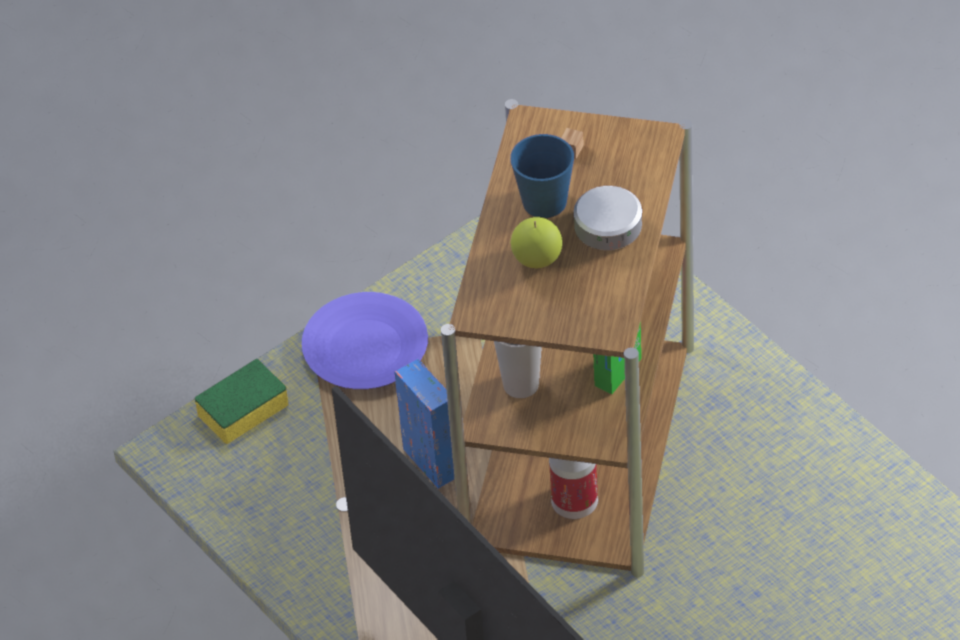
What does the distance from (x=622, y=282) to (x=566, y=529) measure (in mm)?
451

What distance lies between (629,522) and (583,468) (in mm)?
105

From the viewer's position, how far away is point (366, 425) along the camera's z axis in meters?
4.279

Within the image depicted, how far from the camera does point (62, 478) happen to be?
18.376ft

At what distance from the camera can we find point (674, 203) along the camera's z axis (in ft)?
19.410

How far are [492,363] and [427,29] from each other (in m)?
1.735

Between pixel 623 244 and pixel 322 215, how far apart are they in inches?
63.33

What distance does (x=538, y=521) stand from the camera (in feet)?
15.375

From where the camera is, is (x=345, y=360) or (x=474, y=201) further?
(x=474, y=201)

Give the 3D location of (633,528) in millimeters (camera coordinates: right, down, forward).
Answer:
(199, 270, 4552)

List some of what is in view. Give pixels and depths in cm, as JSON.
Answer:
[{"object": "plate", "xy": [363, 339], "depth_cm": 491.8}, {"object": "box", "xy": [425, 422], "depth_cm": 465.6}]

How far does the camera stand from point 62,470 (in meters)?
5.612

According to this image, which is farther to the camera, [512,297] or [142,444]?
[142,444]

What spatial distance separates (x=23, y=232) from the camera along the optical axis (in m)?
5.950

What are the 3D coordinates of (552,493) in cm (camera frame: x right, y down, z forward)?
(9.7, 23.1, 467.5)

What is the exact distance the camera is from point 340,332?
16.170 ft

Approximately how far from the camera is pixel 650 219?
4435 mm
